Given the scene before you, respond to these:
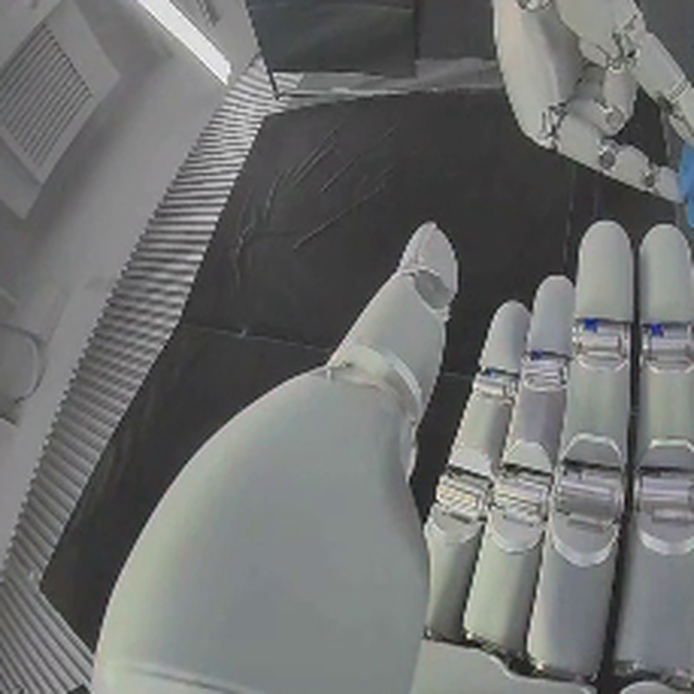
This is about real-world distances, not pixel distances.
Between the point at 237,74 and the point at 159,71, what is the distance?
0.651 m

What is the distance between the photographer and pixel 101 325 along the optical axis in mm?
1508

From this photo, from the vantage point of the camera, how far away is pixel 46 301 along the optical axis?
1597mm

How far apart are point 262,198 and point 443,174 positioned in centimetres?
59.8

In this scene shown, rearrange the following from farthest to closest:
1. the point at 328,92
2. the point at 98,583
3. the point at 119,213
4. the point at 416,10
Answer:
the point at 119,213
the point at 328,92
the point at 416,10
the point at 98,583

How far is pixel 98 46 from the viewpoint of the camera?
182.3 centimetres

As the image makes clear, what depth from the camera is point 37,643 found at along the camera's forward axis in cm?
95.5

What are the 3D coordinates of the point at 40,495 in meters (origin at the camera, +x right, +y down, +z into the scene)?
(-1.162, 0.411, 1.263)

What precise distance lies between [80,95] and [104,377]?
136.1cm

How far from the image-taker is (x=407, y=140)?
113.2 centimetres

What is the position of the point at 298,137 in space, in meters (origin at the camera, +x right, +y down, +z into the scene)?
(-0.173, -0.583, 1.367)

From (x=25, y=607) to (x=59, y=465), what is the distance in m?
0.427

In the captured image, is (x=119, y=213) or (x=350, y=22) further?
(x=119, y=213)

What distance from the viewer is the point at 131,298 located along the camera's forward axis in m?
1.481

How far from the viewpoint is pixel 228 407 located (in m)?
0.987

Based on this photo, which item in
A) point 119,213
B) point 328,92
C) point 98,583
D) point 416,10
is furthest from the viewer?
point 119,213

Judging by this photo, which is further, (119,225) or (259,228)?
(119,225)

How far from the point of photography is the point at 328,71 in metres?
1.335

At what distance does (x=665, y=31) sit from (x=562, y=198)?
0.480m

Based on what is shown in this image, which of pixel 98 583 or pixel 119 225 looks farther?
pixel 119 225

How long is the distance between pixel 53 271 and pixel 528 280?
1951 mm

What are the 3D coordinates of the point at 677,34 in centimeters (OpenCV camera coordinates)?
(37.2, -30.6, 33.4)

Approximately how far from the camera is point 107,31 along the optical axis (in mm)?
1859
